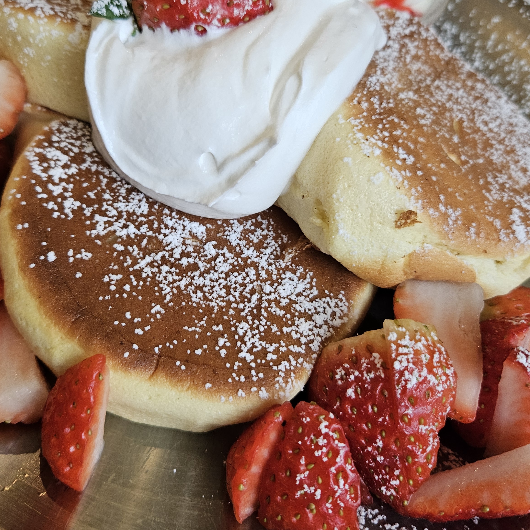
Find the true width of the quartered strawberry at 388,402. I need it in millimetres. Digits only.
33
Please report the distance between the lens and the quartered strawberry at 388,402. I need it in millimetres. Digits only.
231
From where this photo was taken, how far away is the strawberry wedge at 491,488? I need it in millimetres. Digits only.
230
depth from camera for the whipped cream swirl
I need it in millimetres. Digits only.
257
